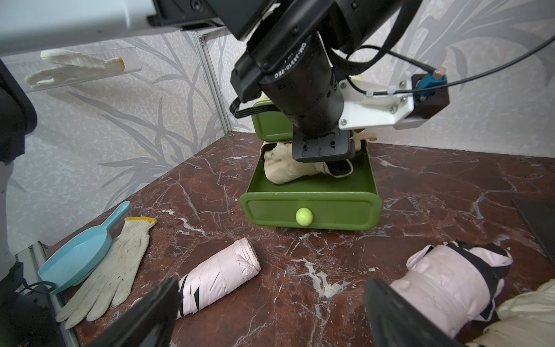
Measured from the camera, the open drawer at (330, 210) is twenty-seven centimetres away.
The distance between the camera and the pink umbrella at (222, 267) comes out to thirty-one centimetres.
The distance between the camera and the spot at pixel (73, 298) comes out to thirty-six centimetres.
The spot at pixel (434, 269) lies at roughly twenty-three centimetres from the camera.
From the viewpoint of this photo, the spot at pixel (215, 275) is thirty centimetres away.
